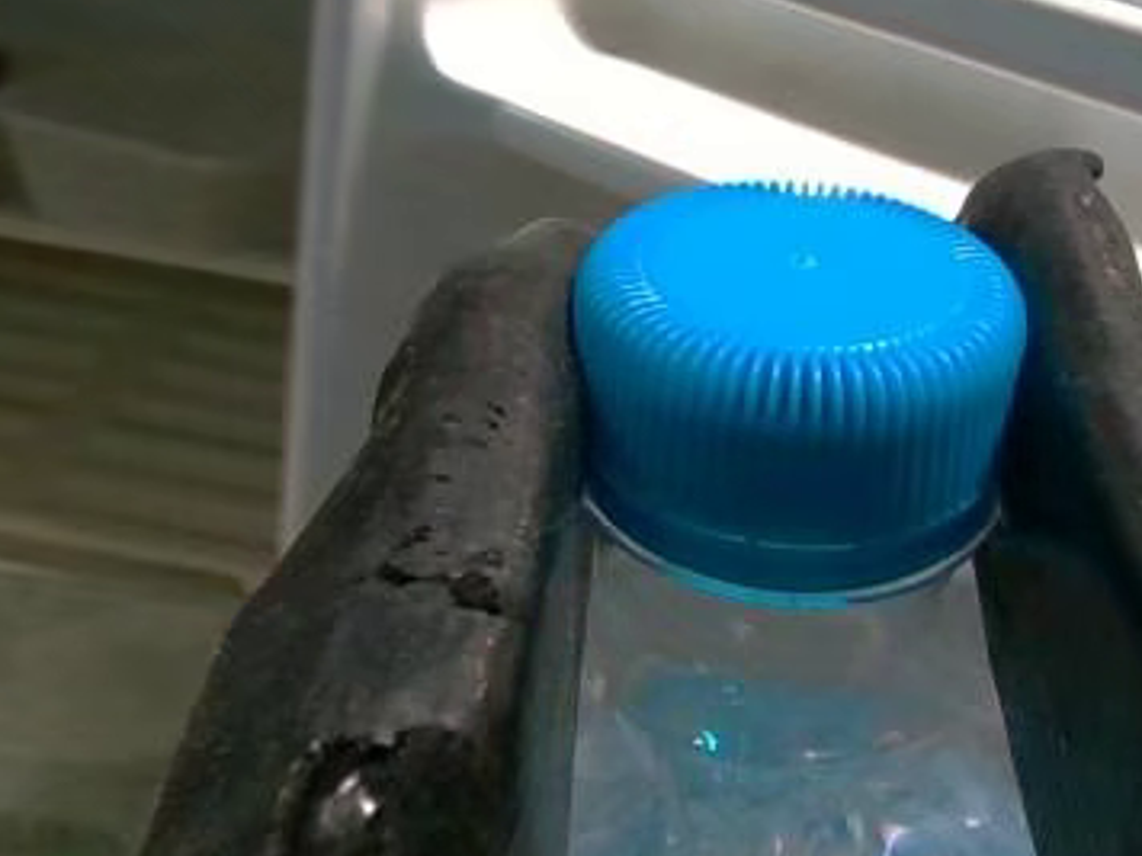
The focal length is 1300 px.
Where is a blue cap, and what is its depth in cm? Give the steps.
Location: (793, 363)
Edges: (581, 371), (1009, 410)
Span in the image = √((1009 − 581)² + (410 − 371)²) = 430 px
Physical span ≈ 2.6 cm
Distance = focal length × physical span ÷ span in the image = 1300 × 2.6 ÷ 430 = 7.9 cm
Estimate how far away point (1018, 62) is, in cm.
20.7
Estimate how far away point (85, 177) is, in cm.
52.3
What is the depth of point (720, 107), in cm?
25.5
